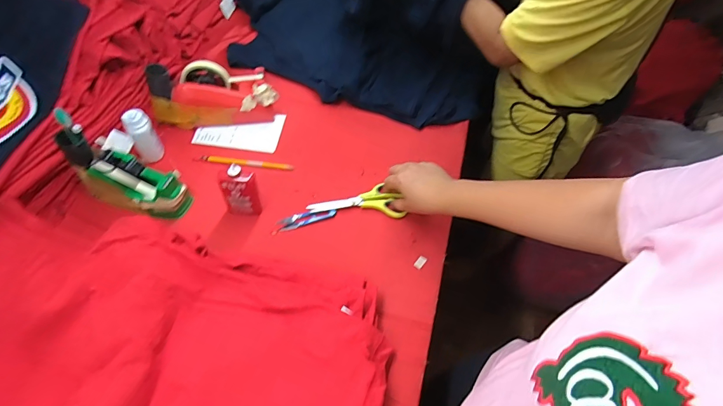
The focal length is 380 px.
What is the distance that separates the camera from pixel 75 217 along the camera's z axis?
2.097ft

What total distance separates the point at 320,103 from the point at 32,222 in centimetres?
55.3

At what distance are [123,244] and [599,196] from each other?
0.594m

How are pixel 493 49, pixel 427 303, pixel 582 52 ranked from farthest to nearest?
pixel 493 49 → pixel 582 52 → pixel 427 303

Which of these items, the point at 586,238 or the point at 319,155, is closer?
the point at 586,238

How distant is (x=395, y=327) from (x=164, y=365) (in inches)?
12.35

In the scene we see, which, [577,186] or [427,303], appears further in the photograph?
[427,303]

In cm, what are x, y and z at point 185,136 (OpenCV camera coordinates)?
(-35.8, -13.5, 77.0)

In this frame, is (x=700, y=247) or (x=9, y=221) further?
(x=9, y=221)

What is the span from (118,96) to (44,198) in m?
0.227

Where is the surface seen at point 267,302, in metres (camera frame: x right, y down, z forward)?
(-0.132, 0.141, 0.532)

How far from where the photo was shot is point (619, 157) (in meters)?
1.099

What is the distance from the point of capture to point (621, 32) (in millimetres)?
685

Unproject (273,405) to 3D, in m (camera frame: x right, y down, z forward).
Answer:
(-0.109, 0.251, 0.467)

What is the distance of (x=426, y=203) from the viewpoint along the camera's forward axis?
1.969ft

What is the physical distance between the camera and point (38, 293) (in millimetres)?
489

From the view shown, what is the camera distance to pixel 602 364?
0.726 ft

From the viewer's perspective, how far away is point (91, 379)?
43.6 centimetres

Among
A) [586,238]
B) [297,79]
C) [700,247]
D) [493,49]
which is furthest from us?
[297,79]

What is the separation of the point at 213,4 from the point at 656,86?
1309mm

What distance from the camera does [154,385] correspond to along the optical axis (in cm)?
45.4

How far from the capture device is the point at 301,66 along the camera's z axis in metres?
0.897

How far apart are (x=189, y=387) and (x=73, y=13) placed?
65.2 centimetres
